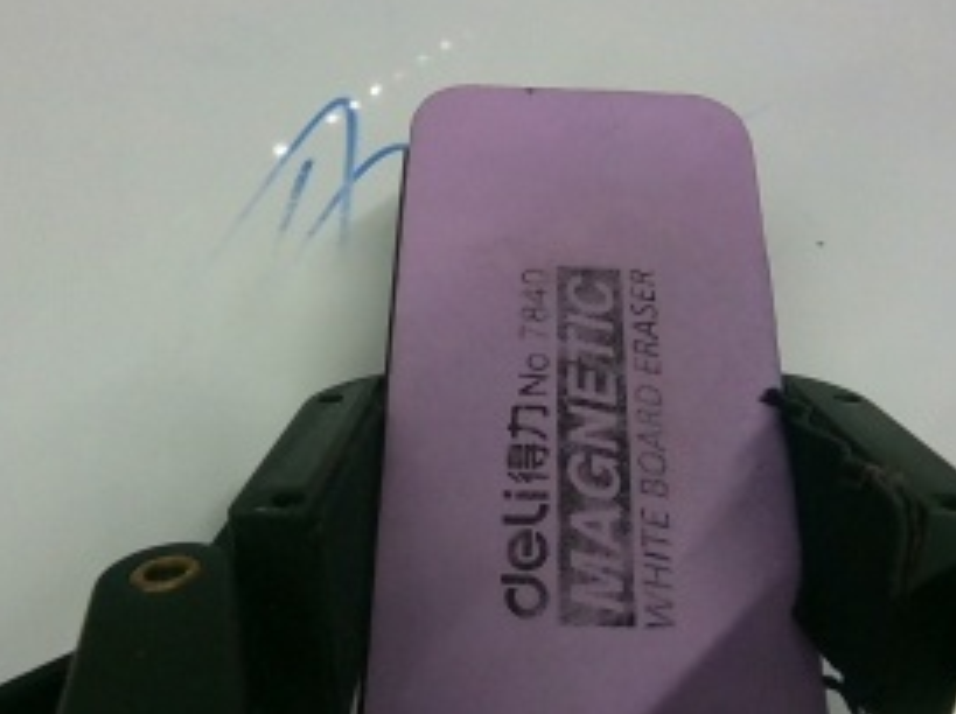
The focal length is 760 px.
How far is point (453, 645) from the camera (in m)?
0.077
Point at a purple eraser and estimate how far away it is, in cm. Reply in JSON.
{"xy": [593, 691], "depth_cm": 7.6}
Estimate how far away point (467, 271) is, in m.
0.094
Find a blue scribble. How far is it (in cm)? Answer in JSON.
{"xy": [341, 106], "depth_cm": 15.2}
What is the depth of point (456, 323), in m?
0.091
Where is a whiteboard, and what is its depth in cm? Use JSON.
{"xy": [71, 295], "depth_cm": 13.6}
